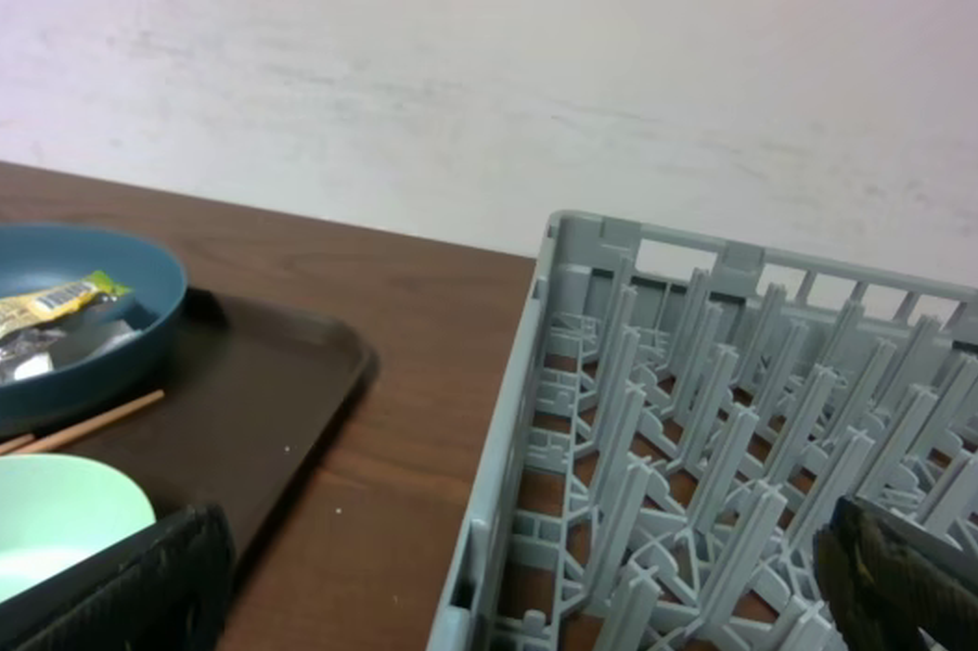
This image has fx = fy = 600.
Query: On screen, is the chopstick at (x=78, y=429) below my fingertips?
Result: no
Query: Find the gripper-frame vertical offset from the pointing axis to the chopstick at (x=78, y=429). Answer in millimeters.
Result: down by 107 mm
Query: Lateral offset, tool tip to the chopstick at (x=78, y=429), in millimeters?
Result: left by 233 mm
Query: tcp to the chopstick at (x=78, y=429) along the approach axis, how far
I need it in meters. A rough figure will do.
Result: 0.19 m
